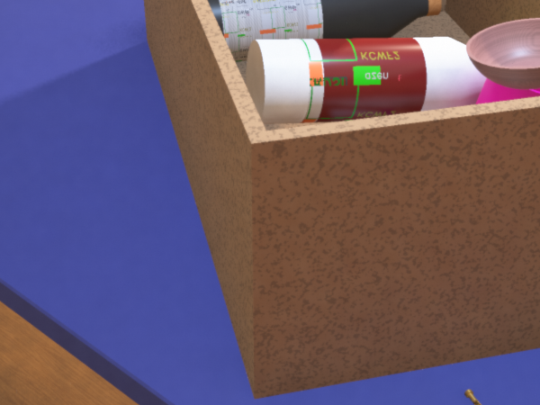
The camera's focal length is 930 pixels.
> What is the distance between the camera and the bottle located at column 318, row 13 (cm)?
105.0 centimeters
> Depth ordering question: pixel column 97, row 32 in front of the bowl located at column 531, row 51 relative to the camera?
no
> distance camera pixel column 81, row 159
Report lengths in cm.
92.8 centimeters
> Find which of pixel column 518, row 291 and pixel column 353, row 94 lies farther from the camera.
pixel column 353, row 94
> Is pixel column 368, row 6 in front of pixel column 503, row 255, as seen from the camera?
no
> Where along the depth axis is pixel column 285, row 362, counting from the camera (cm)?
65.8 centimeters
